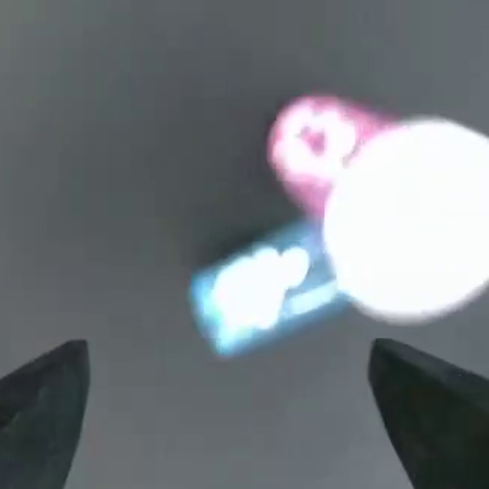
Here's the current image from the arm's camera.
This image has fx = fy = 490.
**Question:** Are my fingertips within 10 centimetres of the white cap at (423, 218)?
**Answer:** Yep.

